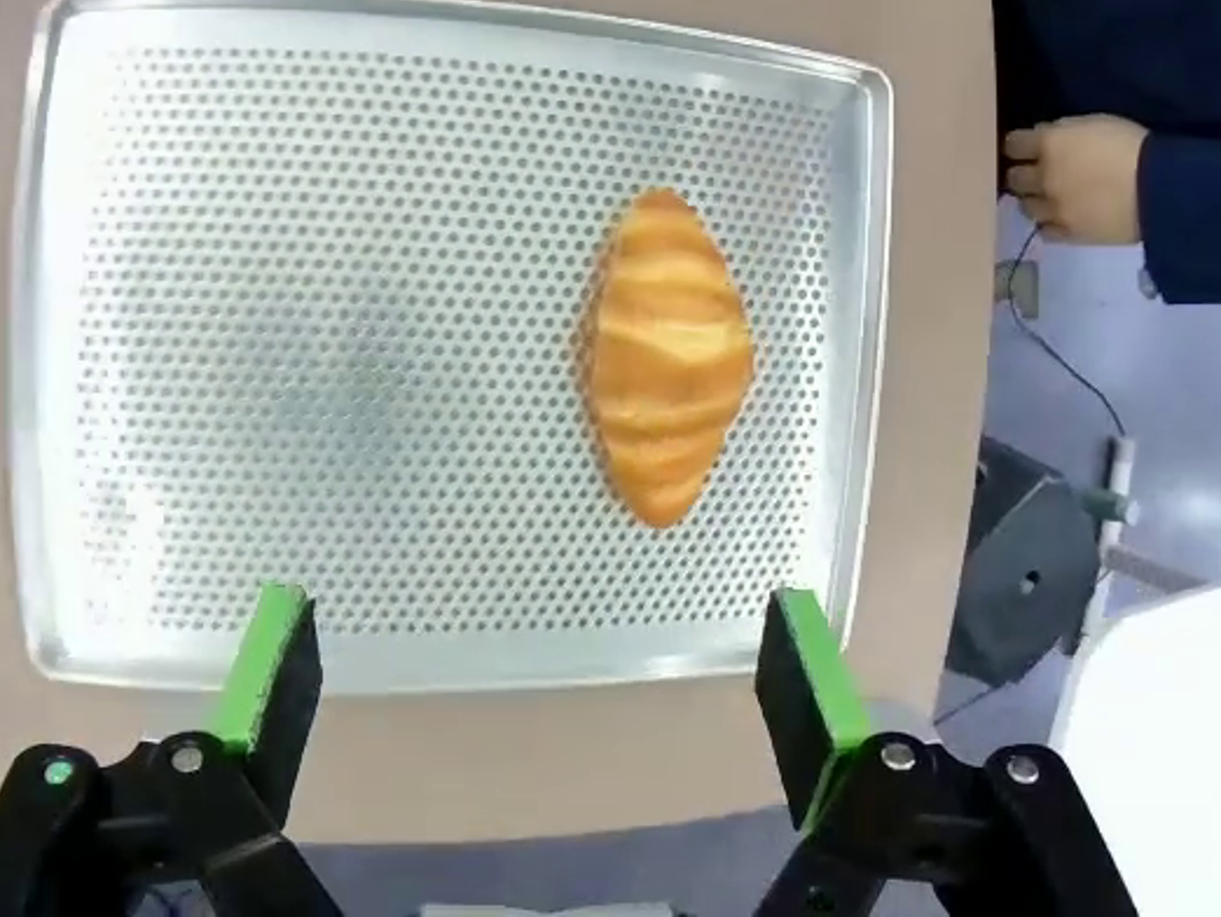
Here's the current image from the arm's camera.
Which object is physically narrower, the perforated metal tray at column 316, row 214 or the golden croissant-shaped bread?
golden croissant-shaped bread
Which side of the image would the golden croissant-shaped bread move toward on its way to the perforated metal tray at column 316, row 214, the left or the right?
left
